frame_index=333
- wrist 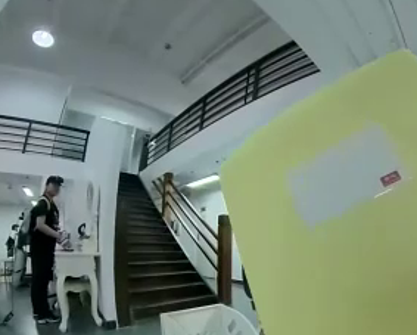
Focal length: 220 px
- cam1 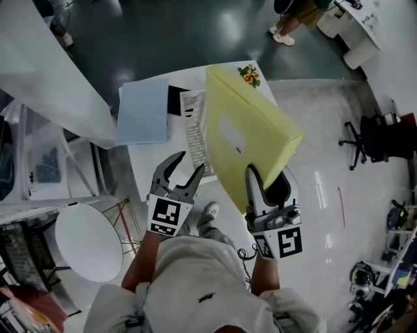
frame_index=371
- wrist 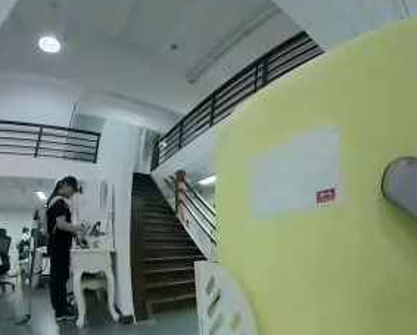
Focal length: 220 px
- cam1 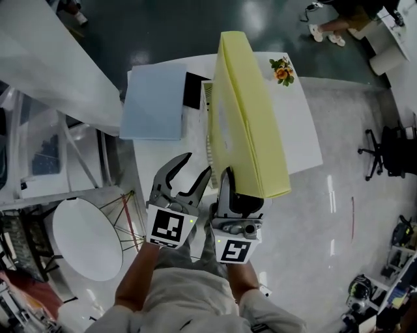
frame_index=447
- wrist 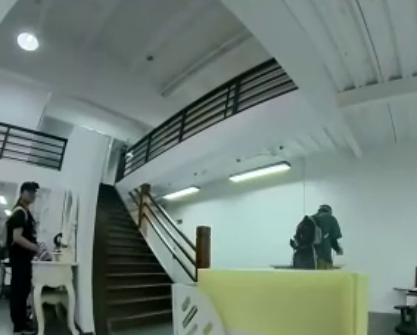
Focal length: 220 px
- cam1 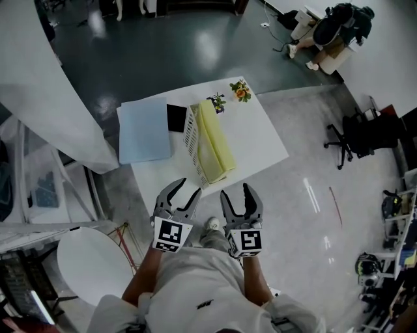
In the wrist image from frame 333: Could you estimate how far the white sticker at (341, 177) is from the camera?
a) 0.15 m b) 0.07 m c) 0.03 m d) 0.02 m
a) 0.15 m
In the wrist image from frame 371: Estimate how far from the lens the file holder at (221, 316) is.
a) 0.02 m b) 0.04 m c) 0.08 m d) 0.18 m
d) 0.18 m
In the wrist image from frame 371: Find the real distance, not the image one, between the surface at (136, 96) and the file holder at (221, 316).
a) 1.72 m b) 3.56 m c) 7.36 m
c) 7.36 m
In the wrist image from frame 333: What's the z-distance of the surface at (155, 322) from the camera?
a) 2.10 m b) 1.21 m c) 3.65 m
a) 2.10 m
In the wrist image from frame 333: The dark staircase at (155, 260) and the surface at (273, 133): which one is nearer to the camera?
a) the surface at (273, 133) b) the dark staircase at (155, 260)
a) the surface at (273, 133)
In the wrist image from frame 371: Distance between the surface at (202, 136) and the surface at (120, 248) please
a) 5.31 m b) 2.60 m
b) 2.60 m
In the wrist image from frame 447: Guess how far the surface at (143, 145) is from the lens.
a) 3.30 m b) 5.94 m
b) 5.94 m
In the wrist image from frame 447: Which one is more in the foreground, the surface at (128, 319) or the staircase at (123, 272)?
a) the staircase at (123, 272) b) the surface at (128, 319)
b) the surface at (128, 319)
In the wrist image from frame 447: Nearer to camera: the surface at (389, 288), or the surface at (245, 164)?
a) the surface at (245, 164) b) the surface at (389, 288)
b) the surface at (389, 288)
